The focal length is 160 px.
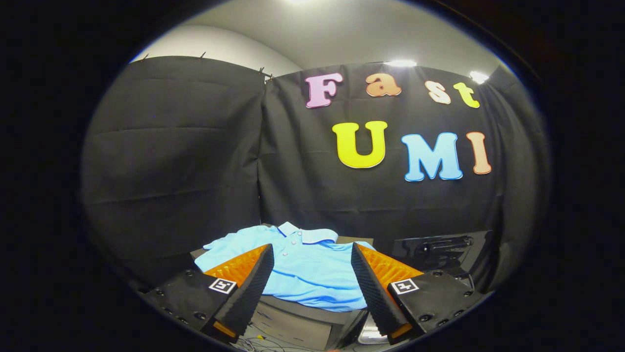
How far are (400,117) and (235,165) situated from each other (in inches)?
41.19

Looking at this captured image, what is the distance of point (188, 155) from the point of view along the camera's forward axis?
0.65 metres

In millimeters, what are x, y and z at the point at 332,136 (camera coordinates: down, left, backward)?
(-281, -124, -961)

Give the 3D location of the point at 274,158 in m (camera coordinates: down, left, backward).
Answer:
(-0.128, 0.232, -0.970)

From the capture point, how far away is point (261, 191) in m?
0.97

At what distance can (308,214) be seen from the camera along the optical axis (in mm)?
952

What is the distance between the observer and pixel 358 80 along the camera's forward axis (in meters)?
0.91

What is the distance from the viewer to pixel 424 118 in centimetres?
73.5

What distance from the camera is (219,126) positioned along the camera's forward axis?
31.54 inches

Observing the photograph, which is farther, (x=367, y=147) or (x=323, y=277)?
(x=367, y=147)

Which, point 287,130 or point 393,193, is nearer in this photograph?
point 393,193

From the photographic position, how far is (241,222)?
882mm

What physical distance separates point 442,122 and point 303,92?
0.96m

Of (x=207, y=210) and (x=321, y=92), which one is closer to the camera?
(x=207, y=210)

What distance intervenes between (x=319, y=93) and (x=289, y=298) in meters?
1.18

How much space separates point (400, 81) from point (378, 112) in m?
0.36

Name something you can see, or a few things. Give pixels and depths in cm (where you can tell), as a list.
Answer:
- floor (266, 341)
- light blue polo shirt (308, 267): 23.8 cm
- dark table (303, 311)

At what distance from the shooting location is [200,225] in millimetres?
679
